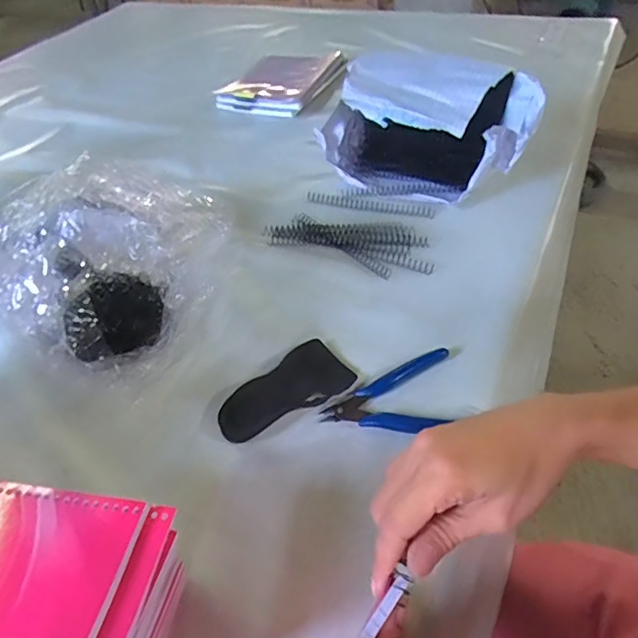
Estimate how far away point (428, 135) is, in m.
0.556
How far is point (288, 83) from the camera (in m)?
0.883
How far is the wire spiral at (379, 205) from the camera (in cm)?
64.0
